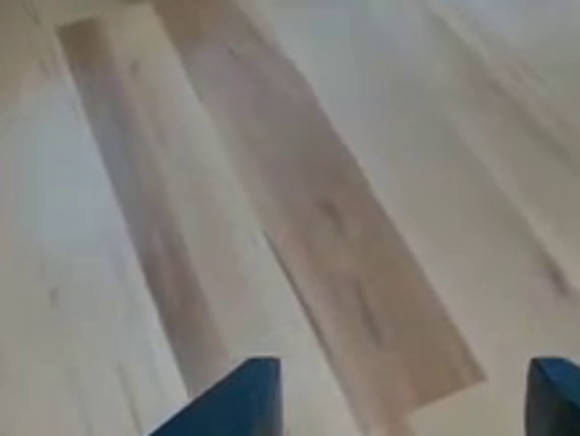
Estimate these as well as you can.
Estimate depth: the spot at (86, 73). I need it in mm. 368mm from the camera.
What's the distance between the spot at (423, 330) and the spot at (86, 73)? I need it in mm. Estimated: 183mm.
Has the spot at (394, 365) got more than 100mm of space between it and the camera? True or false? True.
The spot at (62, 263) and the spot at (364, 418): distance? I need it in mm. I get 120mm.
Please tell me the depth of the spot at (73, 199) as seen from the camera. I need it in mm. It's about 324mm away.
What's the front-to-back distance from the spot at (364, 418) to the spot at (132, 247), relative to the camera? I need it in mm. Something like 46mm.
